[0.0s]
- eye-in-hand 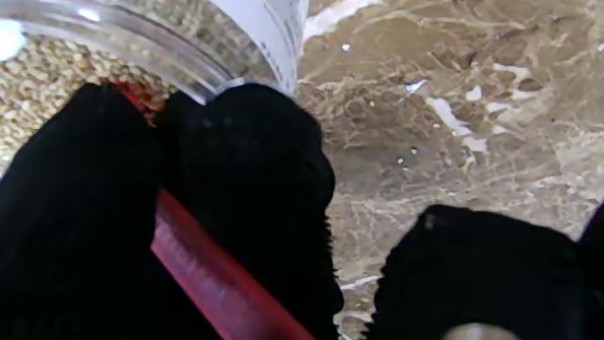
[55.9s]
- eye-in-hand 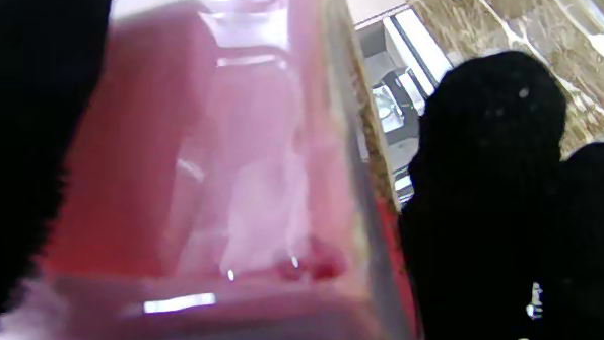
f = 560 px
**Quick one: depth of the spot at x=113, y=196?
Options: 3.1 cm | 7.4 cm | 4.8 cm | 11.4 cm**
7.4 cm

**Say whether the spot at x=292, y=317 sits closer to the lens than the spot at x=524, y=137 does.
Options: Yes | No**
Yes

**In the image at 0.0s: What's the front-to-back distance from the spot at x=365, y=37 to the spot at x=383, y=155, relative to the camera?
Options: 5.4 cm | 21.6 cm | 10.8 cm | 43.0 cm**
5.4 cm

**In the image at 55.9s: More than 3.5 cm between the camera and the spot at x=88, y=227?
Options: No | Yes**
Yes

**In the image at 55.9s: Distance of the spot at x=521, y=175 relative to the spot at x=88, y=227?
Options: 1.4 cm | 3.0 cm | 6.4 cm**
6.4 cm

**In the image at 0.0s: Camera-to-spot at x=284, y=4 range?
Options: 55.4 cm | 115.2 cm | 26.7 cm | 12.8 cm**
12.8 cm

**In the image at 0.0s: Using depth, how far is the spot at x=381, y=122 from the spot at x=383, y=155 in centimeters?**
2.3 cm

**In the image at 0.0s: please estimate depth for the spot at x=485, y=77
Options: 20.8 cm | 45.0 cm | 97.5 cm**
20.8 cm

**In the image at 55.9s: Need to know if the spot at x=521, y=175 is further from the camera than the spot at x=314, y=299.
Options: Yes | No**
Yes

